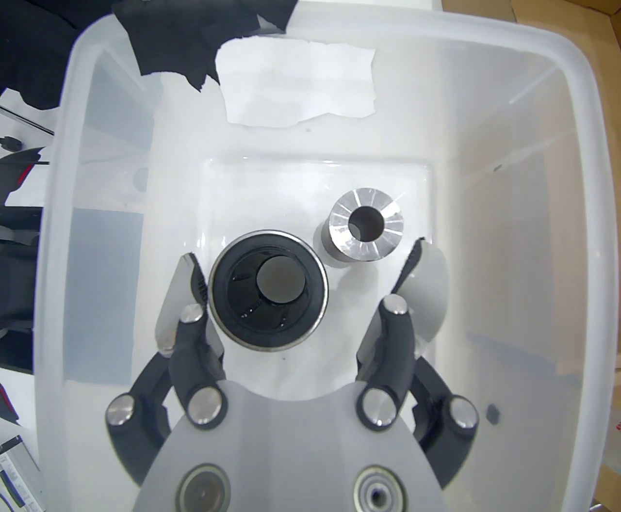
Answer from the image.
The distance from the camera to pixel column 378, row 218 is 11.9 cm.
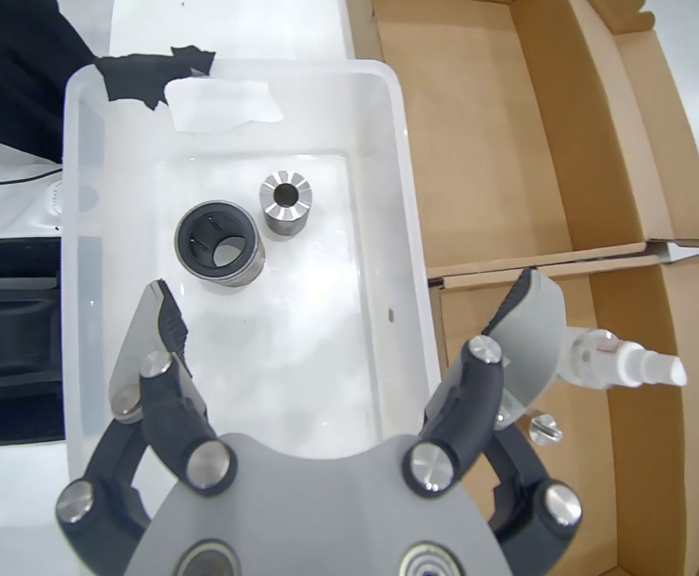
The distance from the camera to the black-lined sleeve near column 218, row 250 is 24.6 cm.
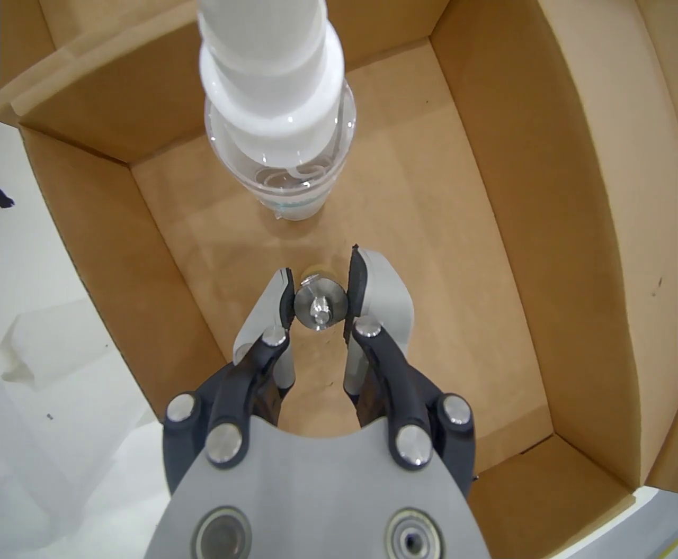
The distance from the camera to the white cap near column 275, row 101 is 4.3 cm.
